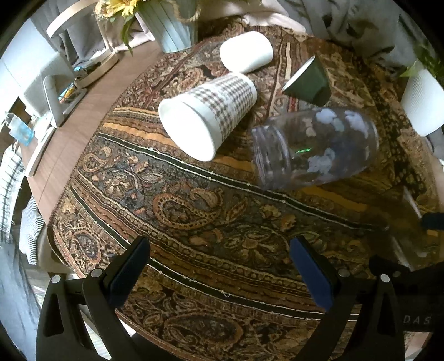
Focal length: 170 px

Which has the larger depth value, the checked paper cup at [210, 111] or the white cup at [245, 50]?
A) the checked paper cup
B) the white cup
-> B
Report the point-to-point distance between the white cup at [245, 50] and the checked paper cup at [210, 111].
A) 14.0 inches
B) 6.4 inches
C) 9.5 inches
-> B
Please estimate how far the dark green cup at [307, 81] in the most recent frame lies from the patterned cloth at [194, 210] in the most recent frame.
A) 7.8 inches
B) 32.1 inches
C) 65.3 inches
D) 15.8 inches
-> A
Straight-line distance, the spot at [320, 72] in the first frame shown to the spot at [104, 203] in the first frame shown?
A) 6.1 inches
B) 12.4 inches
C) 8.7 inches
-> B
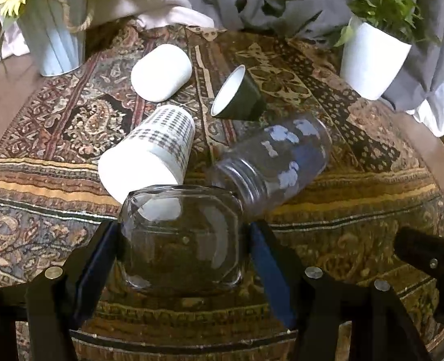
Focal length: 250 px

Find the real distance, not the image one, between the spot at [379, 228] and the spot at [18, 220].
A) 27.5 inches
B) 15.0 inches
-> B
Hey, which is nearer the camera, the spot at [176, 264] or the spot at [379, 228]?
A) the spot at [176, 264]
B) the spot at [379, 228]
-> A
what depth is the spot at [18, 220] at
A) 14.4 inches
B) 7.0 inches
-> B
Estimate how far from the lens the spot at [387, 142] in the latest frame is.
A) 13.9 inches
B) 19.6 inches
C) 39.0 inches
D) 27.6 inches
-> A
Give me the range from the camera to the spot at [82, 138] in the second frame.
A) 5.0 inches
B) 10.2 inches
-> B
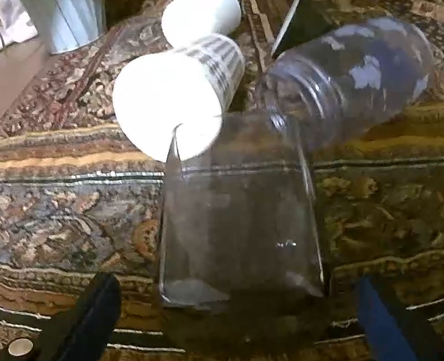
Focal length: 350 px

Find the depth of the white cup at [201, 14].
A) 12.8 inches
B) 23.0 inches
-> A
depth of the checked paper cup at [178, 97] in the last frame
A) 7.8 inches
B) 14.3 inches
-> A
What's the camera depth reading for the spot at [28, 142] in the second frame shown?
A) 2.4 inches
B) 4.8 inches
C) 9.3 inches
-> C
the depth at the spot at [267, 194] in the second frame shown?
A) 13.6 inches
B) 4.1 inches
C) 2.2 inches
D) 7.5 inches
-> D
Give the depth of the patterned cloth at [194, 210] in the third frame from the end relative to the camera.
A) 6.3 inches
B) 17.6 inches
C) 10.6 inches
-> A
